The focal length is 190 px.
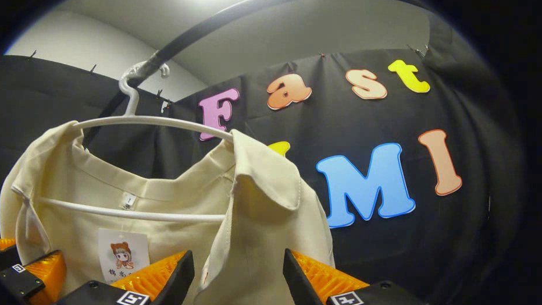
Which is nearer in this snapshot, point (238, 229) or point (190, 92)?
point (238, 229)

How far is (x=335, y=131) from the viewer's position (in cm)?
72.9

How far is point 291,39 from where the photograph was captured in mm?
2065

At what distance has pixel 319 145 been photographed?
2.388 feet

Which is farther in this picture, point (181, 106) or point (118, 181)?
point (181, 106)

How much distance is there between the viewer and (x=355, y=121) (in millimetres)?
713

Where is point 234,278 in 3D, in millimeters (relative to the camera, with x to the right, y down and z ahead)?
(-25, 113, 115)

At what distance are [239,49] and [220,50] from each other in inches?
10.19

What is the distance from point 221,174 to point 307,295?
12.8 cm

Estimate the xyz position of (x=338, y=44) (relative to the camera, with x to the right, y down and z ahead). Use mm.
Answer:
(1013, -1724, 2085)

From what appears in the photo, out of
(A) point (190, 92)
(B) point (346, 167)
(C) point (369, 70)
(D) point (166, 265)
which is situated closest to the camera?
(D) point (166, 265)

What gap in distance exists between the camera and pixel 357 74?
808 mm

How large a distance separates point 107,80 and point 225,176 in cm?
134.7

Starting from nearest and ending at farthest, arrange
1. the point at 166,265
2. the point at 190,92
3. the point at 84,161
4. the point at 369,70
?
the point at 166,265 → the point at 84,161 → the point at 369,70 → the point at 190,92

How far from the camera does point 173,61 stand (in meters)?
2.158

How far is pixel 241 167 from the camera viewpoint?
0.402 ft

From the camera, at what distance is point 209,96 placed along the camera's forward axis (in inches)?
42.44

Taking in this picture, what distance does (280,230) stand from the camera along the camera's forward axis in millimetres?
138

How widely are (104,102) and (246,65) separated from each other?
212.5cm

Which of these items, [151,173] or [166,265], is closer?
[166,265]

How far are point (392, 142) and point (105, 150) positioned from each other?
53.70 inches

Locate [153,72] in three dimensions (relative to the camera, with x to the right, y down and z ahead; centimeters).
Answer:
(-12.7, -11.1, 16.6)

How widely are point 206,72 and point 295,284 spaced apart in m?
3.014
